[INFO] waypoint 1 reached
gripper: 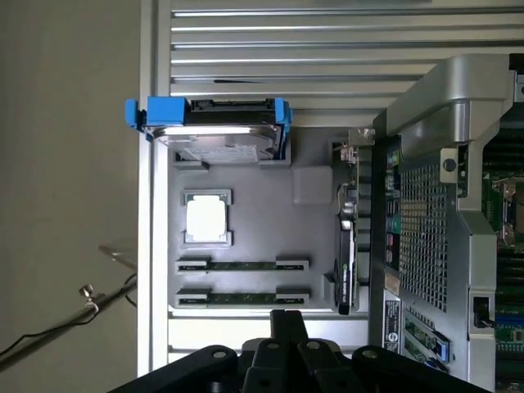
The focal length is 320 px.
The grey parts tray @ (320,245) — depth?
Around 0.366 m.
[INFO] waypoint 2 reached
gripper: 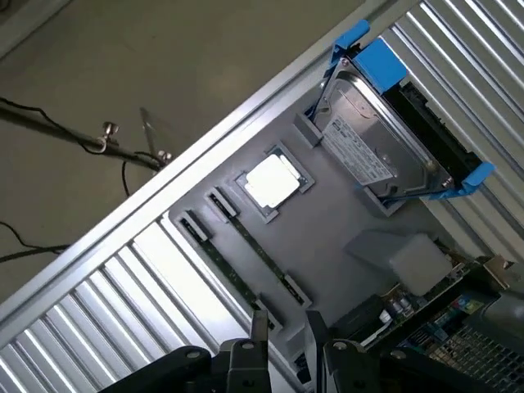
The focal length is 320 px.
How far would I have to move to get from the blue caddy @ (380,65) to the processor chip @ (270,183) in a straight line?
Straight line: 0.159 m.
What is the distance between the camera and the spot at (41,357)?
0.335 m, roughly.
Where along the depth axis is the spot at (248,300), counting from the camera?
Around 0.307 m.
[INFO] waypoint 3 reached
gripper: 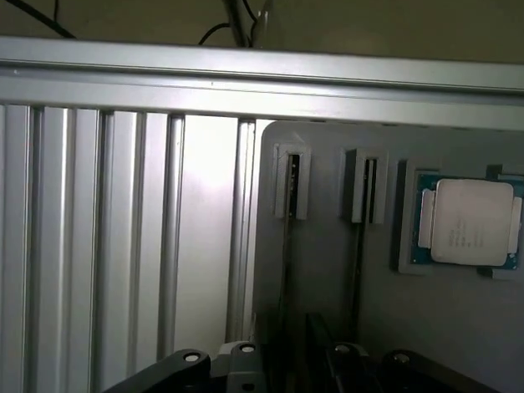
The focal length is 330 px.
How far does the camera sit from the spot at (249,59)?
It's 0.181 m away.
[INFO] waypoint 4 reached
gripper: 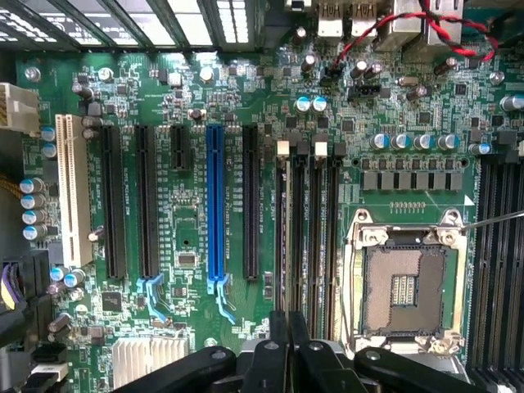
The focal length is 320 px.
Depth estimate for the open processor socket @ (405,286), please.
Approximately 0.201 m.
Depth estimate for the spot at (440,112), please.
Somewhere near 0.192 m.
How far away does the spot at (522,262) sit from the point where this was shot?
The depth is 0.201 m.
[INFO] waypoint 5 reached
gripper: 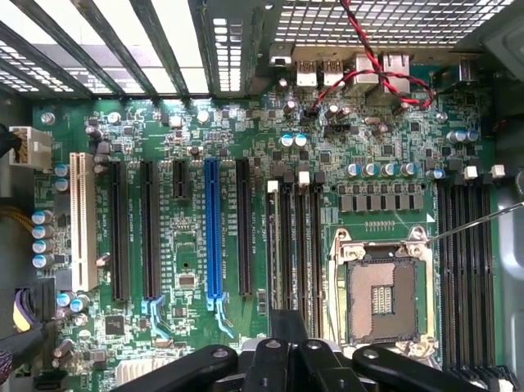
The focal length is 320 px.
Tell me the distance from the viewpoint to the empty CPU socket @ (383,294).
Approximately 0.228 m.
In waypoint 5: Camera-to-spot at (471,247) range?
Depth: 0.228 m.
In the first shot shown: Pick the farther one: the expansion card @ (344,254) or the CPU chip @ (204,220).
The CPU chip, it's more distant.
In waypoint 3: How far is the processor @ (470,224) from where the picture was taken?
Roughly 0.159 m from the viewpoint.
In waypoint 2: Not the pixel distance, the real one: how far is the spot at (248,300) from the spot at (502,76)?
About 0.348 m, straight-line.
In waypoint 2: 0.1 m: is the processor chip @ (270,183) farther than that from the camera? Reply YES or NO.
YES
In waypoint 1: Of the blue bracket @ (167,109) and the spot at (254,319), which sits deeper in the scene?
The spot at (254,319) lies farther out.
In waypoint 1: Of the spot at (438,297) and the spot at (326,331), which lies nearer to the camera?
The spot at (438,297), by the look of it.
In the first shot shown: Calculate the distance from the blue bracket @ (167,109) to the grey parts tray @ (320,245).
I'd say 0.227 m.
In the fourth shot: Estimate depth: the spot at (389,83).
It's about 0.190 m away.
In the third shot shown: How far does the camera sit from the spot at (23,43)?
Its depth is about 0.184 m.
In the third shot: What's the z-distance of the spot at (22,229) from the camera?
Its depth is about 0.190 m.
